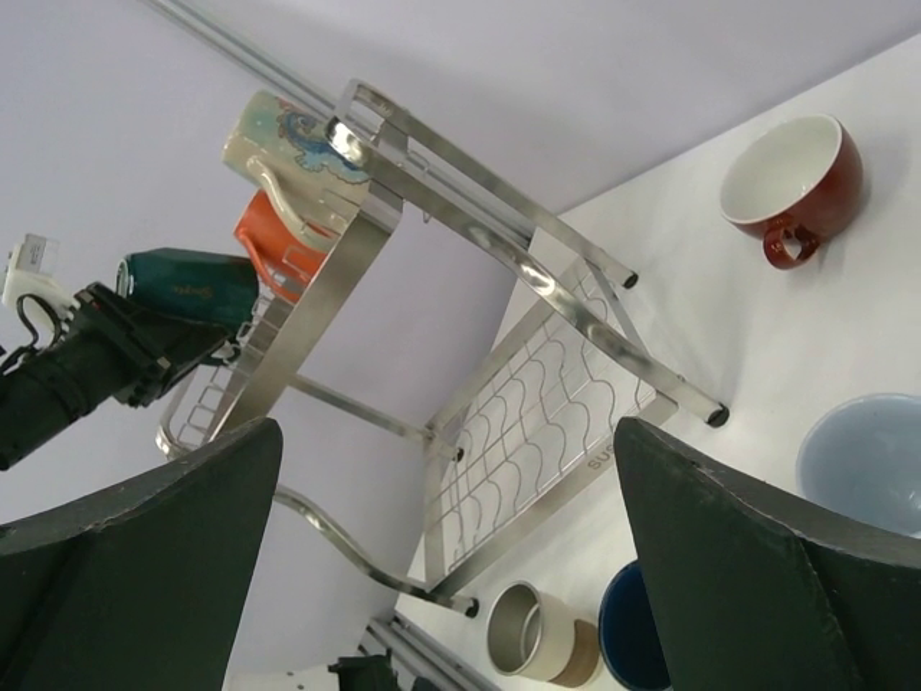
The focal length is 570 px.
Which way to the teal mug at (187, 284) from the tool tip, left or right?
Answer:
left
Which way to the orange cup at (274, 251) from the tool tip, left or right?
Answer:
left
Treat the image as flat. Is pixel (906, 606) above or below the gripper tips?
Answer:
below
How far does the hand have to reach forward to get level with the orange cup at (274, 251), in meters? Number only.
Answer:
0.339
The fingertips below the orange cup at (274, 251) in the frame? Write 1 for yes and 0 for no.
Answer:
1
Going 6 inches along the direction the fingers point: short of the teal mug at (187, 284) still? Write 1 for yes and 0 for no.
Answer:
1
